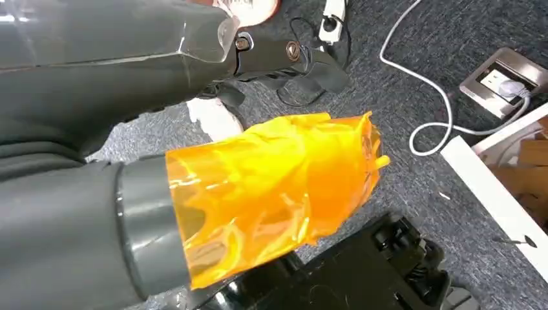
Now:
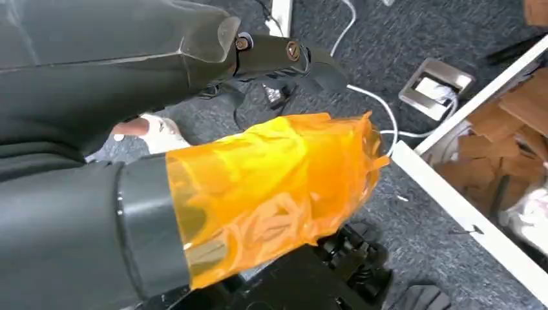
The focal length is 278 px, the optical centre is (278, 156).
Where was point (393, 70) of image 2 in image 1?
[458, 58]
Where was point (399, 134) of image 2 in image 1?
[454, 129]
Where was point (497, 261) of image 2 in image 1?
[540, 277]
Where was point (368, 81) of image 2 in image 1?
[426, 67]
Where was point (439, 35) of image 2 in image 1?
[521, 22]
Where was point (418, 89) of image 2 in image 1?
[483, 82]
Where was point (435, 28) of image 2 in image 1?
[518, 14]
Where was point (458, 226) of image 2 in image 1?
[503, 234]
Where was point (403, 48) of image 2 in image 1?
[474, 34]
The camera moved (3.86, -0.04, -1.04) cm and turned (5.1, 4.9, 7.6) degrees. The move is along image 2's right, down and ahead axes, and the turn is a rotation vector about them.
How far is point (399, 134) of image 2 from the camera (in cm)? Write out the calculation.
In image 1: (454, 129)
Lens distortion: small
Corrected for the turn = (454, 129) rotated by (-5.1, -4.9, -7.6) degrees = (418, 134)
Parallax in x = 418 − 399 = 19 px
Pixels from centre = 418 − 278 = 140 px
Depth = (focal length × move right − pixels from centre × move ahead) / parallax = (278 × 3.86 − 140 × (-1.04)) / 19 = (1073.08 − (-145.6)) / 19 = 1218.68 / 19 = 64.1 cm
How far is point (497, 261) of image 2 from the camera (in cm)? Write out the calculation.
In image 1: (540, 277)
Lens distortion: small
Corrected for the turn = (540, 277) rotated by (-5.1, -4.9, -7.6) degrees = (521, 264)
Parallax in x = 521 − 497 = 24 px
Pixels from centre = 521 − 278 = 243 px
Depth = (focal length × move right − pixels from centre × move ahead) / parallax = (278 × 3.86 − 243 × (-1.04)) / 24 = (1073.08 − (-252.72)) / 24 = 1325.8 / 24 = 55.2 cm
